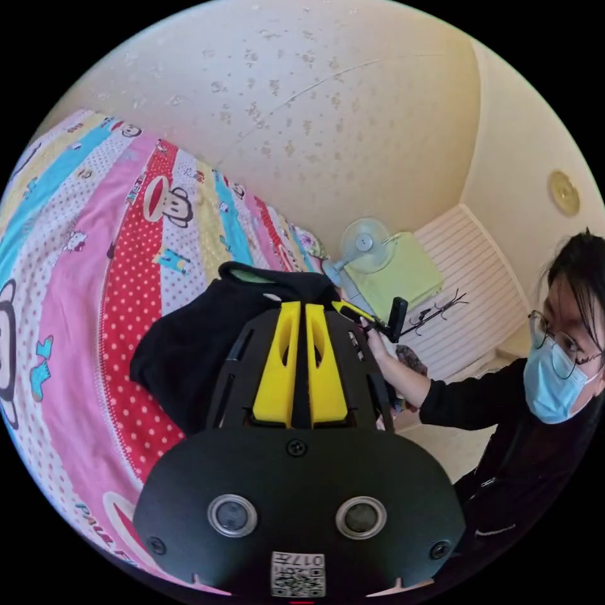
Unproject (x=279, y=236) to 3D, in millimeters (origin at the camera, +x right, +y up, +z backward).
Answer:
(-136, 388, -1017)

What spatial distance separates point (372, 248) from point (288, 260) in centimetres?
82.2

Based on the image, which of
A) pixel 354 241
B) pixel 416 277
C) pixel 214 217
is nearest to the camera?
pixel 214 217

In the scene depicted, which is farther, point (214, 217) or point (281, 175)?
point (281, 175)

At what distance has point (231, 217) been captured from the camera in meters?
0.671

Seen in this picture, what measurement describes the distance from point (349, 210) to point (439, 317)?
2.067 m

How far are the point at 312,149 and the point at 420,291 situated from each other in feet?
7.027

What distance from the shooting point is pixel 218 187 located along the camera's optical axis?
691mm

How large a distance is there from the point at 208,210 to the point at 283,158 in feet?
2.187

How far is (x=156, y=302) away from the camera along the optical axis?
0.852 feet

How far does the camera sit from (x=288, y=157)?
0.883 m

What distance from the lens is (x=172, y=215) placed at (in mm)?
390

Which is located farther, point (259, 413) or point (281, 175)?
point (281, 175)

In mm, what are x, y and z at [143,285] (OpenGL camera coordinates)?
(-293, 34, -252)

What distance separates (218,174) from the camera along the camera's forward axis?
760 mm

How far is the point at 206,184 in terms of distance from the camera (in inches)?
24.19

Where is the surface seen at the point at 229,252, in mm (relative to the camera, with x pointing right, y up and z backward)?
(-238, 165, -545)

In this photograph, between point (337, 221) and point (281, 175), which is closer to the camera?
point (281, 175)

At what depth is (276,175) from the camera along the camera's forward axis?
3.180 ft

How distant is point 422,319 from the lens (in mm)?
2185

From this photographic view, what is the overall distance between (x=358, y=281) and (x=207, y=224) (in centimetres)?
221.6

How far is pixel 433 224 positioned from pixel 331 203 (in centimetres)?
220.0

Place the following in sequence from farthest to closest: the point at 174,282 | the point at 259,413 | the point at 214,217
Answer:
the point at 214,217
the point at 174,282
the point at 259,413
